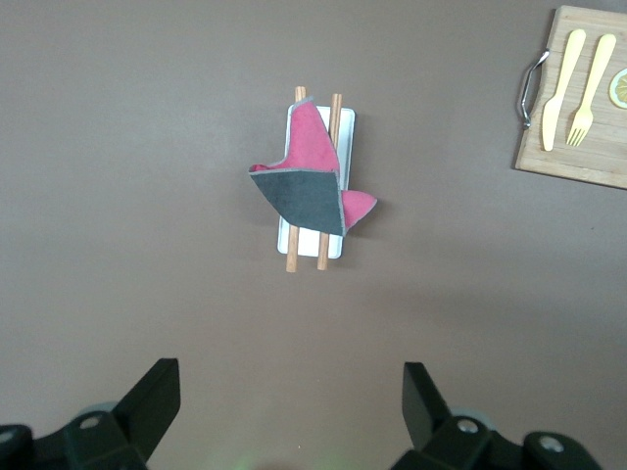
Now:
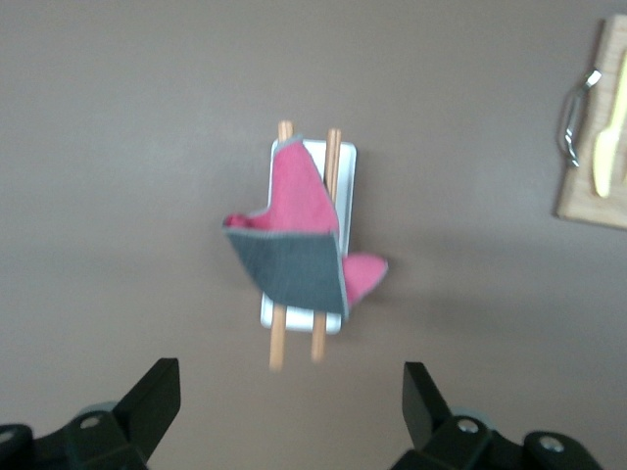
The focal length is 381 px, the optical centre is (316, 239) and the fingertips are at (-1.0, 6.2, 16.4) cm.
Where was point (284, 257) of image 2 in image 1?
[298, 187]
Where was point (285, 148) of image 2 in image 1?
[300, 106]
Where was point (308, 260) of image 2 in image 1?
[315, 190]
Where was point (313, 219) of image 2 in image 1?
[320, 160]
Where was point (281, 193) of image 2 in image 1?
[297, 140]
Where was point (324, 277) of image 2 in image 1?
[328, 203]
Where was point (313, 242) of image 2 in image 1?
[320, 176]
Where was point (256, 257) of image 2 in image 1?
[276, 187]
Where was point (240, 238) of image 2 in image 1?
[264, 176]
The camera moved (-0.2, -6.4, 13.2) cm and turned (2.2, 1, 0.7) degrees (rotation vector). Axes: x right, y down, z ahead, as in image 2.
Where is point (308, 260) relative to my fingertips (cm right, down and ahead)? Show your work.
Same point in image 1: (315, 190)
Lens distortion: small
With the camera's turn undone = (315, 190) rotated by (-2.2, -1, -0.7) degrees = (308, 205)
Disparity in y = 205 − 260 = -55 px
Pixels from centre = 205 − 239 = -34 px
Depth = (focal length × move down − pixels from centre × move ahead) ÷ disparity = (381 × (-6.4) − (-34) × 13.2) ÷ (-55) = (-2438.4 − (-448.8)) ÷ (-55) = -1989.6 ÷ (-55) = 36.2 cm
Right of the camera = (x − centre x) × depth ÷ focal length = (308 − 316) × 36.2 ÷ 381 = -0.8 cm
Down from the camera = (y − centre y) × depth ÷ focal length = (260 − 239) × 36.2 ÷ 381 = 2.0 cm
From the fingertips = (right, down, depth) − fingertips = (-0.8, 2.0, 36.2) − (-1.0, 6.2, 16.4) = (0.2, -4.2, 19.8) cm
Would closing now pinch that exact spot? no
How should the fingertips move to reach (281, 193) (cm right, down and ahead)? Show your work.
Same point in image 1: (297, 140)
Lens distortion: small
With the camera's turn undone = (297, 140) rotated by (-2.2, -1, -0.7) degrees = (289, 156)
Disparity in y = 156 − 193 = -37 px
Pixels from centre = 156 − 239 = -83 px
Depth = (focal length × move down − pixels from centre × move ahead) ÷ disparity = (381 × (-6.4) − (-83) × 13.2) ÷ (-37) = (-2438.4 − (-1095.6)) ÷ (-37) = -1342.8 ÷ (-37) = 36.3 cm
Right of the camera = (x − centre x) × depth ÷ focal length = (281 − 316) × 36.3 ÷ 381 = -3.3 cm
Down from the camera = (y − centre y) × depth ÷ focal length = (193 − 239) × 36.3 ÷ 381 = -4.4 cm
From the fingertips = (right, down, depth) − fingertips = (-3.3, -4.4, 36.3) − (-1.0, 6.2, 16.4) = (-2.3, -10.6, 19.9) cm
Would closing now pinch that exact spot? no
